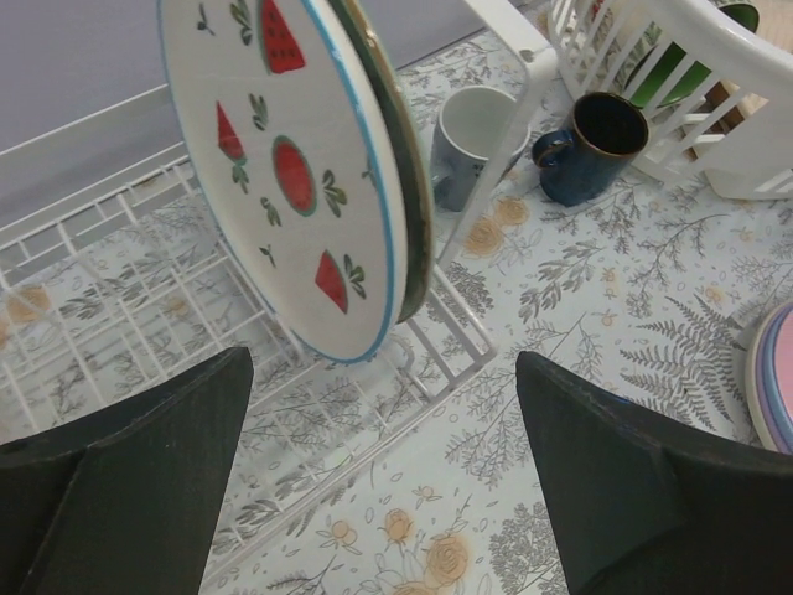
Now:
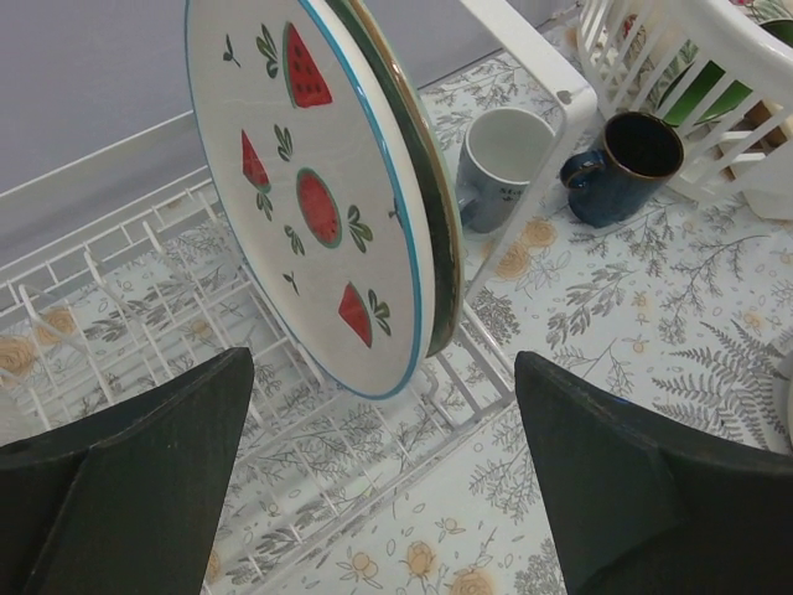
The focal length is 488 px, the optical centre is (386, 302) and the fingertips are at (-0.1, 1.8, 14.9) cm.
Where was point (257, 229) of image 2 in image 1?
[233, 204]
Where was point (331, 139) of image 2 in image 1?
[307, 104]
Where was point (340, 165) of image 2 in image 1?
[314, 130]
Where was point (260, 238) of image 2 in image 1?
[237, 212]
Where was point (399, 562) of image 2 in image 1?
[377, 529]
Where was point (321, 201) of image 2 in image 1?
[297, 169]
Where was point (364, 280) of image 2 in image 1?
[340, 246]
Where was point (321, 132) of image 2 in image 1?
[296, 97]
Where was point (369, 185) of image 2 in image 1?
[343, 147]
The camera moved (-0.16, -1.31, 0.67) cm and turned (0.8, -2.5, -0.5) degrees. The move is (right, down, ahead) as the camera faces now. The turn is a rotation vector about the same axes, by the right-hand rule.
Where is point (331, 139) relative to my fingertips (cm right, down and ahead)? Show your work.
Same point in image 1: (307, 104)
Lens distortion: small
With the camera's turn undone = (307, 104) rotated by (-0.8, 2.5, 0.5) degrees = (331, 112)
Shift in y = 112 - 139 = -27 px
Pixels from centre = 112 - 302 = -190 px
Depth = (focal length * move down - pixels from centre * move ahead) / shift = (488 * (-1.31) - (-190) * 0.67) / (-27) = (-639.28 - (-127.3)) / (-27) = -511.98 / (-27) = 19.0 cm
Right of the camera = (x - centre x) * depth / focal length = (331 - 386) * 19.0 / 488 = -2.1 cm
Down from the camera = (y - centre y) * depth / focal length = (139 - 302) * 19.0 / 488 = -6.3 cm
From the fingertips = (right, down, depth) - fingertips = (-2.1, -6.3, 19.0) - (-0.1, 1.8, 14.9) = (-2.0, -8.1, 4.1) cm
Is that point where the fingertips would close? no
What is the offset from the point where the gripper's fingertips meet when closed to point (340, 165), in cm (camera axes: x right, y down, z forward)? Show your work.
Same point in image 1: (314, 130)
Lens distortion: small
With the camera's turn undone = (314, 130) rotated by (-0.8, 2.5, 0.5) degrees = (337, 138)
Shift in y = 138 - 165 = -27 px
Pixels from centre = 138 - 302 = -164 px
Depth = (focal length * move down - pixels from centre * move ahead) / shift = (488 * (-1.31) - (-164) * 0.67) / (-27) = (-639.28 - (-109.88)) / (-27) = -529.4 / (-27) = 19.6 cm
Right of the camera = (x - centre x) * depth / focal length = (340 - 386) * 19.6 / 488 = -1.8 cm
Down from the camera = (y - centre y) * depth / focal length = (165 - 302) * 19.6 / 488 = -5.5 cm
From the fingertips = (right, down, depth) - fingertips = (-1.8, -5.5, 19.6) - (-0.1, 1.8, 14.9) = (-1.7, -7.3, 4.7) cm
Is that point where the fingertips would close? no
